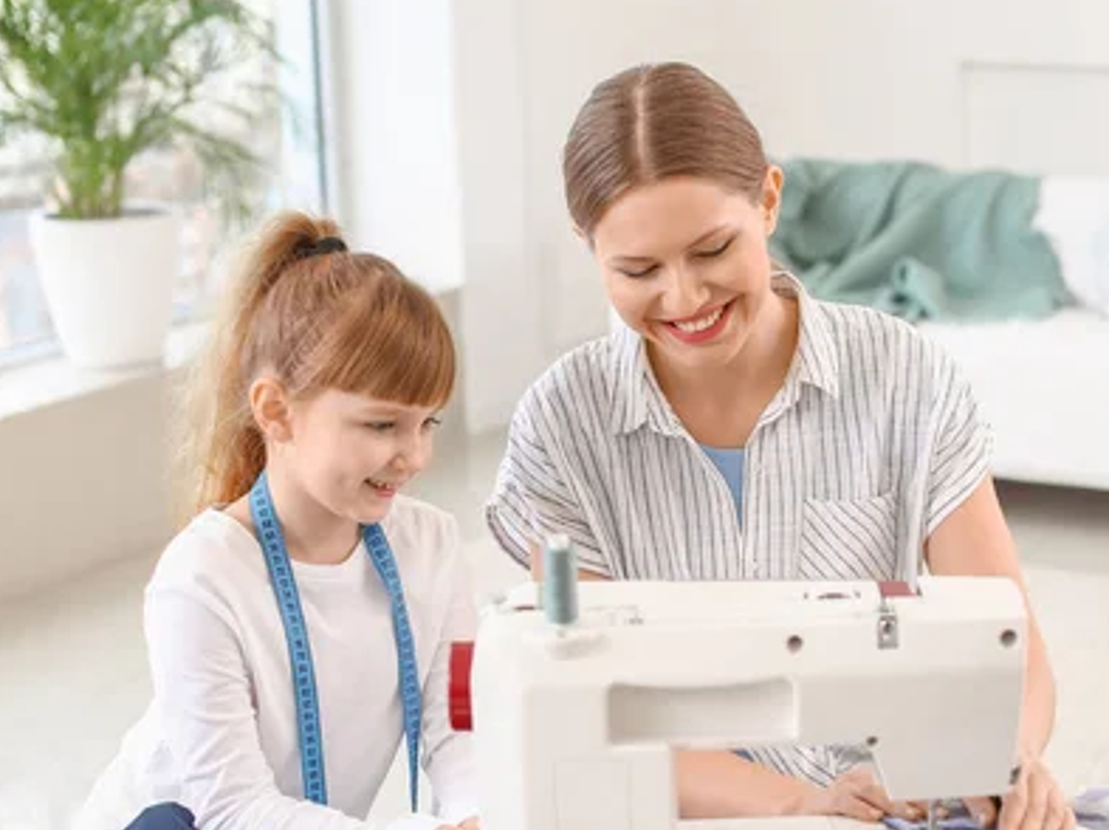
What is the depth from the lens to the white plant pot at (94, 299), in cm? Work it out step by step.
Edge pixels: (103, 218), (103, 370)
Physical size parallel to the image plane ≈ 31.0 cm
Size in pixels = 370 - 218 = 152 px
Focal length ≈ 2370 px
Depth = focal length * physical size / size in pixels = 2370 * 31.0 / 152 = 483.4 cm
